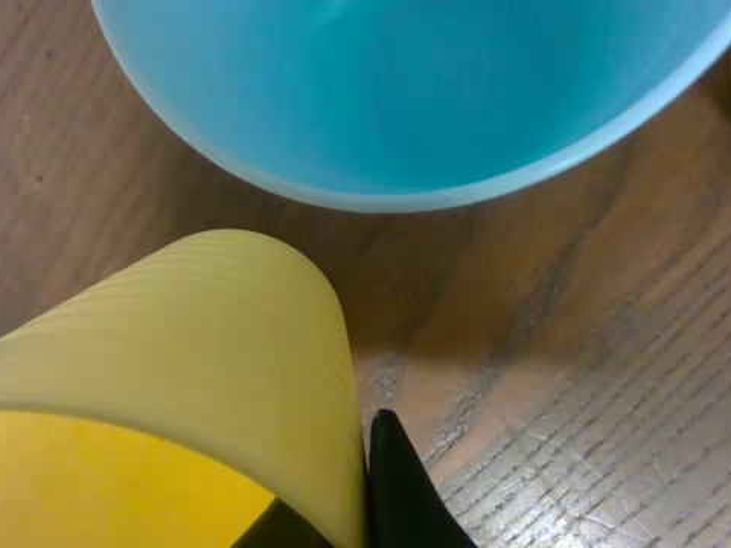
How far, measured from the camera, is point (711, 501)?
11.9 cm

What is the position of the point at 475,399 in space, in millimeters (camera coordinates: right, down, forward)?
(29, 33, 132)

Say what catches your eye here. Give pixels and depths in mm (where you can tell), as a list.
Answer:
- teal cup (422, 92): 130 mm
- yellow cup (177, 350)

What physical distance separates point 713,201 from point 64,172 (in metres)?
0.188

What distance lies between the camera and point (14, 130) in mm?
166

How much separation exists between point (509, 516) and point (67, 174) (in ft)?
0.563

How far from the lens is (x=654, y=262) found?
0.119 m

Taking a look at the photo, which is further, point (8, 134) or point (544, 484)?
point (8, 134)

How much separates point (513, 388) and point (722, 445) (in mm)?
48

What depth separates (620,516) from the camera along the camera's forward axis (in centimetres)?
12.4

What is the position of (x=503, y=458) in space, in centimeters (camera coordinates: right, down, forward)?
(3.6, 4.9, 13.1)

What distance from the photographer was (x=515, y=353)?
0.129 metres

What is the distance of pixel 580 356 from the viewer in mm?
125

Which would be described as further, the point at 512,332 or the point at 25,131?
the point at 25,131

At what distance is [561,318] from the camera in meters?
0.125

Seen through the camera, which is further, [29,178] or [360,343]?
[29,178]

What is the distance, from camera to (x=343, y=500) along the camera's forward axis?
0.211 feet
